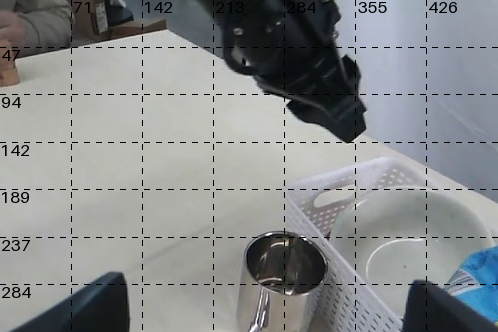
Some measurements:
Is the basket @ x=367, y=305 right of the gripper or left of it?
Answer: Right!
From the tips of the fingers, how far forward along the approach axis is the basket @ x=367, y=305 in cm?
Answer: 18.2 cm.
